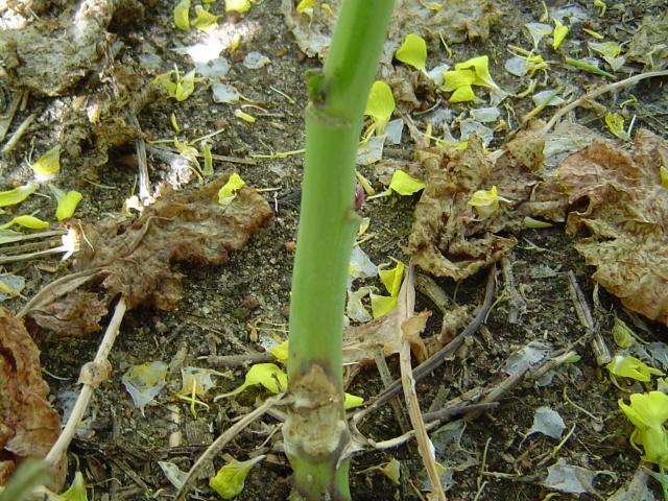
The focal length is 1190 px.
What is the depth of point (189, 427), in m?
0.258
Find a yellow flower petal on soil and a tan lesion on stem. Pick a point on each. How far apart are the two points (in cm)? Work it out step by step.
Yellow flower petal on soil: pixel (263, 379), depth ≈ 26.0 cm
Tan lesion on stem: pixel (315, 416), depth ≈ 22.4 cm
Gap in the image plane ≈ 1.2 cm
Depth gap = 26.0 - 22.4 = 3.6 cm
Total distance = sqrt(gap in the image plane^2 + depth gap^2) = sqrt(1.2^2 + 3.6^2) = 3.8 cm
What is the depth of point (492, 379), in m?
0.266
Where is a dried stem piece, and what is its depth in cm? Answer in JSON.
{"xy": [90, 384], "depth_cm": 24.9}
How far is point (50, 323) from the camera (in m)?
0.265
